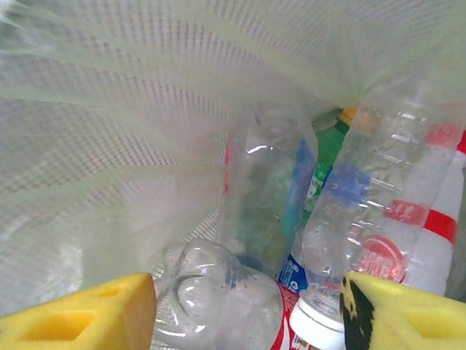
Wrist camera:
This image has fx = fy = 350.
Prompt: Rotate the picture 90 degrees anticlockwise: which edge, top or bottom, is the bin at [115, 61] now closer to?
Response: bottom

Prompt: To hold on to the bin at [115, 61] for as long as possible while panning, which way should the camera go, left or right?
Response: left

